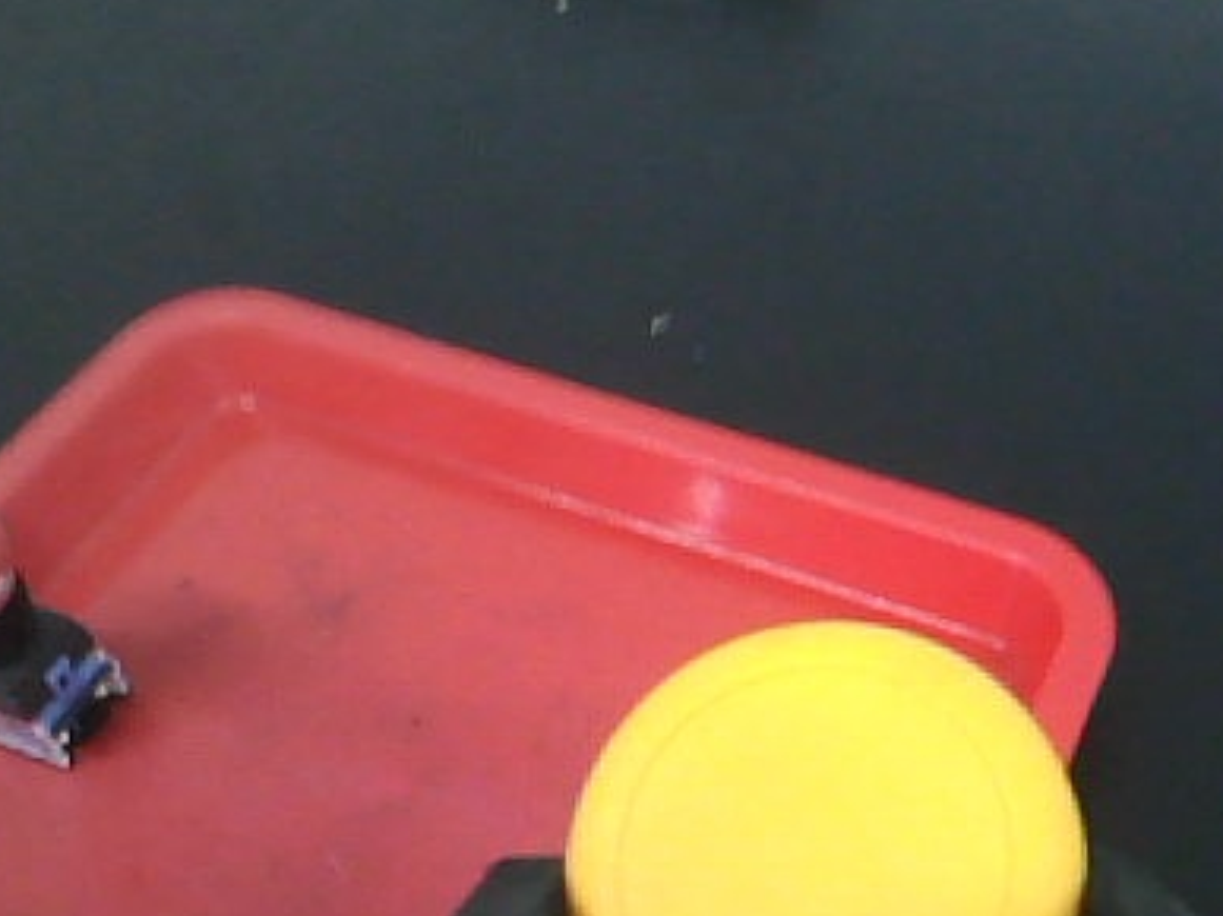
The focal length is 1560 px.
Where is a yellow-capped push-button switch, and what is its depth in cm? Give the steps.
Pixel: (826, 838)
Opposite edges: (570, 884), (1082, 884)
Size in the image = 1082 - 570 = 512 px
Physical size: about 3.6 cm
Distance from the camera = focal length * physical size / size in the image = 1560 * 3.6 / 512 = 11.0 cm
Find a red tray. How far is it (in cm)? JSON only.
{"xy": [383, 563], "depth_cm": 48.4}
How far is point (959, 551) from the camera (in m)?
0.442
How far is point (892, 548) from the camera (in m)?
0.451
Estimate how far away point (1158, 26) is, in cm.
65.2
